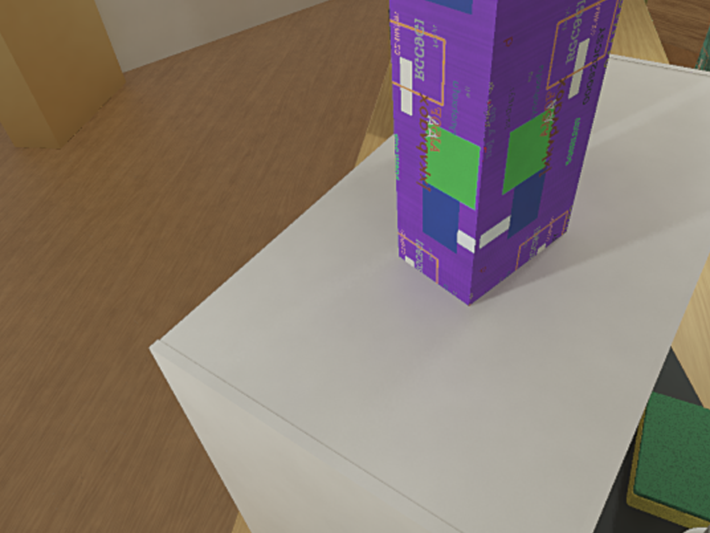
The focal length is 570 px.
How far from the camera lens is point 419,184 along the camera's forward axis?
284 mm

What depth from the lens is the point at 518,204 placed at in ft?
0.923

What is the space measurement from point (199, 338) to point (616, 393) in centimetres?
21.0

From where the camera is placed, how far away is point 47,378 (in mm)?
1673

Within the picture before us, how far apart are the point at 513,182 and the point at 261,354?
15.1 centimetres

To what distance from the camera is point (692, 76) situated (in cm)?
45.9

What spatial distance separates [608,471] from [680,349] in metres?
0.465

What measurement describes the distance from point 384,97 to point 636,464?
2.579 ft

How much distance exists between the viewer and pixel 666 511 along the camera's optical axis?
0.486 m

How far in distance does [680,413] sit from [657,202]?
28.5 cm

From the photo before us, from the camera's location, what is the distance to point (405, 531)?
23.8 cm

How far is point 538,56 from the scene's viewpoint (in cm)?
22.8

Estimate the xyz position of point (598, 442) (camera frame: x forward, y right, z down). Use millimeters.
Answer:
(243, 105, 76)

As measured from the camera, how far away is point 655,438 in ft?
1.711

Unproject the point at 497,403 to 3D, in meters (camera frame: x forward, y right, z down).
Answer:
(0.261, 0.066, 0.063)

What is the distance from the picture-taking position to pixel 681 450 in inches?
20.14

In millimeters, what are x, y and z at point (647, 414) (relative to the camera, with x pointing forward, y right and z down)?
(540, 279, 141)
